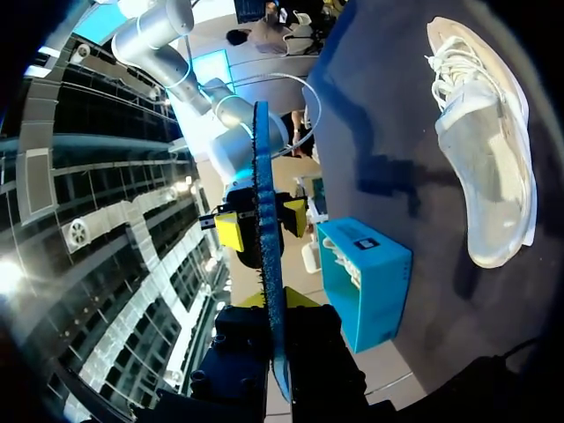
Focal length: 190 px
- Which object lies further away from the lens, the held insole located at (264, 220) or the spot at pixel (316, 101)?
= spot at pixel (316, 101)
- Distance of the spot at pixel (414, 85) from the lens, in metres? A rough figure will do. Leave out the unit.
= 0.20
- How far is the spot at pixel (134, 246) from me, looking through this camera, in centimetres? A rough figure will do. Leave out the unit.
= 362
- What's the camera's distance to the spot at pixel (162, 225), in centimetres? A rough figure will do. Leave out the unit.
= 488
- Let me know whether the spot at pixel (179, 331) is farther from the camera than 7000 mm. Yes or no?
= no
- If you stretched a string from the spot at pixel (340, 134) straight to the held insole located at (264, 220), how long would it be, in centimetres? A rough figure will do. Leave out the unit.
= 62
